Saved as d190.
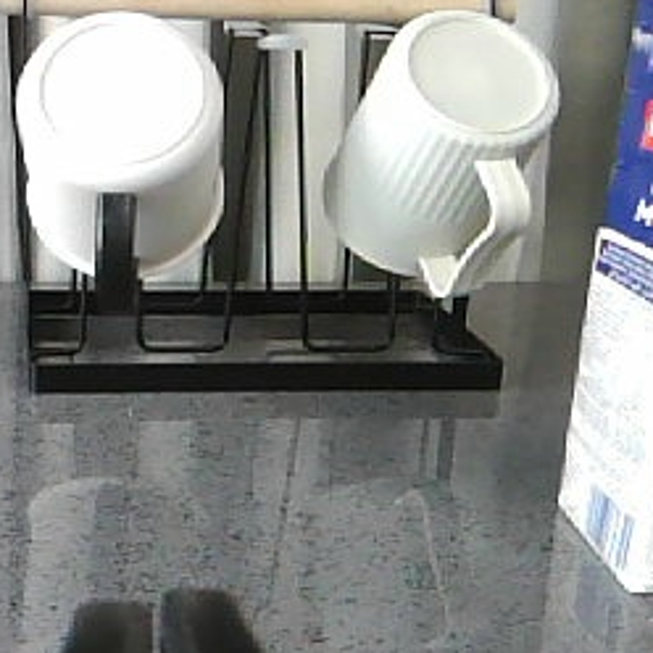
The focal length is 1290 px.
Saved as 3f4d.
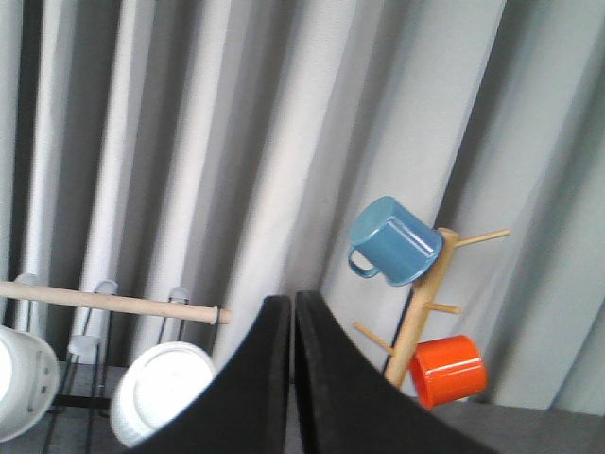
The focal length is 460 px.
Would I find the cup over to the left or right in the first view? right
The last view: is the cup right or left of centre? right
